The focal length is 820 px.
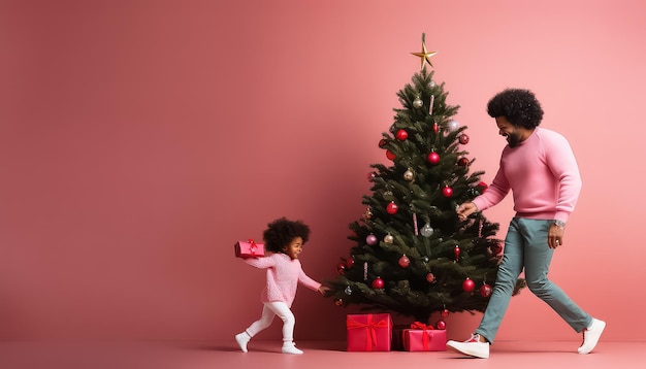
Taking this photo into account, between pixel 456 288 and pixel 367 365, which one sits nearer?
pixel 367 365

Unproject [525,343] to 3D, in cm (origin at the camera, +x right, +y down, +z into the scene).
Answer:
(127, 100, 514)

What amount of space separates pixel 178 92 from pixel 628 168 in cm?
310

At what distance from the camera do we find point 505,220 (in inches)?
216

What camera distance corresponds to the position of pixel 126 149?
18.4 feet

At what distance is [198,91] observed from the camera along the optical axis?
5.66 meters

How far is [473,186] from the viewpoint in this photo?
187 inches

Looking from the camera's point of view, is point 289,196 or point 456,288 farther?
point 289,196

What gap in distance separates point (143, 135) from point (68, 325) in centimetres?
136

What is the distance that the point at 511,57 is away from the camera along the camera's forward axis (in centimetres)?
564

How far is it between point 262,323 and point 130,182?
1.52 metres

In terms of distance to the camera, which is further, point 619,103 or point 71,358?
point 619,103

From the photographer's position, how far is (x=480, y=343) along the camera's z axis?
417 centimetres

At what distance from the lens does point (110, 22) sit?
18.7 feet

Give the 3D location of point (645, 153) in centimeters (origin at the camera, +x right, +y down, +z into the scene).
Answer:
(217, -21, 553)

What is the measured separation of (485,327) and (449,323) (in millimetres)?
1173

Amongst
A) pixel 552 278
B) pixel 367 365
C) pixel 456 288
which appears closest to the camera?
pixel 367 365

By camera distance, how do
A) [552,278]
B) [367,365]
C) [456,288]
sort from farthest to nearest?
[552,278] > [456,288] > [367,365]

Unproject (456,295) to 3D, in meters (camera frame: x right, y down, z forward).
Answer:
(0.76, 0.63, 4.68)

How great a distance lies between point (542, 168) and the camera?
441 centimetres

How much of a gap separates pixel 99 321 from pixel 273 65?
2092 millimetres

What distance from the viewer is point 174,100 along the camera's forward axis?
18.5ft

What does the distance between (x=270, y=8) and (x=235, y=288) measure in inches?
76.6
